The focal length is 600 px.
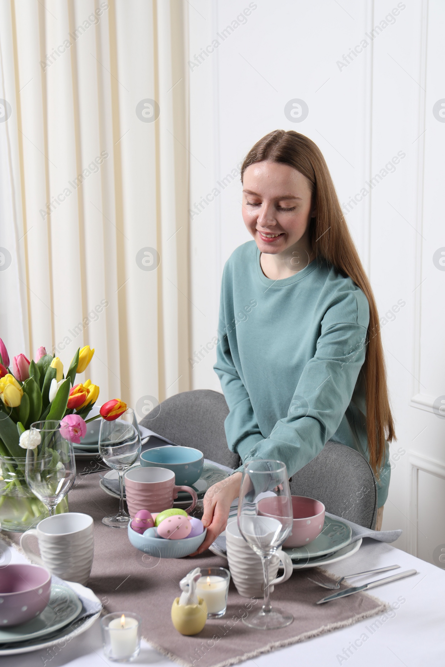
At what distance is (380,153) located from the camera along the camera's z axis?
1968 mm

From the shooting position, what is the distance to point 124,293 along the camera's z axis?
2.96 metres

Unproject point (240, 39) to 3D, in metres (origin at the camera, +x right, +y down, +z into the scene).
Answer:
(0.08, -1.31, 2.64)

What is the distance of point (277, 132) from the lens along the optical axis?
1378 millimetres

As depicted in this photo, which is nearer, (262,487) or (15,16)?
(262,487)

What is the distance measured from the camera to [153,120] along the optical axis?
2949mm

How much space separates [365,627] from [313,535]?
0.18 meters

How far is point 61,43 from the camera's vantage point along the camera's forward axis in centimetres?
257

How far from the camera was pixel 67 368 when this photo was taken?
281 cm

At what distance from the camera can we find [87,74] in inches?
104

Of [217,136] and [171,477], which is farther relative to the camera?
[217,136]

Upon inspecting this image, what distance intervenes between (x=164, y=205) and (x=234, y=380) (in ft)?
5.13

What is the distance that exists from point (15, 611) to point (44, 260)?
6.81 feet

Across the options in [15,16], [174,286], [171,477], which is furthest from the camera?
[174,286]

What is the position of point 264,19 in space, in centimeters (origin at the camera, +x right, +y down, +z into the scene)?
(17, -130, 247)

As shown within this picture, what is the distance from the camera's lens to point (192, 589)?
738mm

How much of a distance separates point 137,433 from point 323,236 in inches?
24.9

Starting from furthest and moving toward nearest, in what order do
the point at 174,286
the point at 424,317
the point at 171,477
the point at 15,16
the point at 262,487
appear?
the point at 174,286 > the point at 15,16 > the point at 424,317 > the point at 171,477 > the point at 262,487

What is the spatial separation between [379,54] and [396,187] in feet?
1.43

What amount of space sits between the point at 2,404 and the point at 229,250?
76.3 inches

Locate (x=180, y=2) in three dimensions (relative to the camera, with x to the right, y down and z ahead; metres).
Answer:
(-0.21, -1.65, 2.96)

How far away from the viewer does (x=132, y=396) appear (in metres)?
3.00
